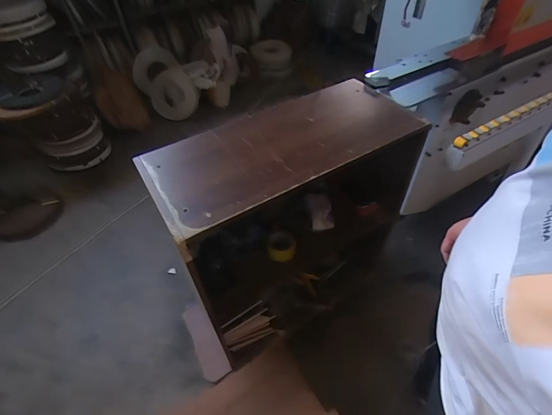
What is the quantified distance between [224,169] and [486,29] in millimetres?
1194

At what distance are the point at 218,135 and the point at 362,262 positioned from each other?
3.257 ft

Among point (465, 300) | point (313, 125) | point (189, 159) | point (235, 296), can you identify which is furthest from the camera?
point (235, 296)

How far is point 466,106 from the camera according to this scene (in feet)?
4.335

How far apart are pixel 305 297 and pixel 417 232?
0.872 metres

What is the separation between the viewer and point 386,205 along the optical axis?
134.5 cm

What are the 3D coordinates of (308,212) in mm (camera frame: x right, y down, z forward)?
(130, 22, 1301)

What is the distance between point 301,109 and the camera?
1095 mm

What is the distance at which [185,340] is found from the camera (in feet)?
4.675

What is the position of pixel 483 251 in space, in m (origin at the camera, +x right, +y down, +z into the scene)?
(0.201, 0.043, 0.317)

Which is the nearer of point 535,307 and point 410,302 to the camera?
point 535,307

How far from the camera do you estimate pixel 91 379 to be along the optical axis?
1.391 metres

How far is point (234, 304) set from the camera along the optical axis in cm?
125.6

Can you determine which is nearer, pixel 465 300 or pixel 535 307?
pixel 535 307

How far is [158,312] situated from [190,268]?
107.5 centimetres

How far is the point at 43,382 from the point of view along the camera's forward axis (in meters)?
1.344

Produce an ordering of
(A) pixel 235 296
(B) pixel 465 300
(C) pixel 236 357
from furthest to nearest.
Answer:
(C) pixel 236 357 > (A) pixel 235 296 > (B) pixel 465 300

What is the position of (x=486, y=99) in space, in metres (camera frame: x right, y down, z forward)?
(0.889, -0.455, 1.376)

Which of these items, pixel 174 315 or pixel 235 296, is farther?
pixel 174 315

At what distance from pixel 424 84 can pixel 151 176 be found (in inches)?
42.83

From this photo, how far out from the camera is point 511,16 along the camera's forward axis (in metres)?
1.225

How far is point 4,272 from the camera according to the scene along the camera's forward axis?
6.216ft

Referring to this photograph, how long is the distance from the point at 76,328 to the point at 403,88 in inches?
75.84
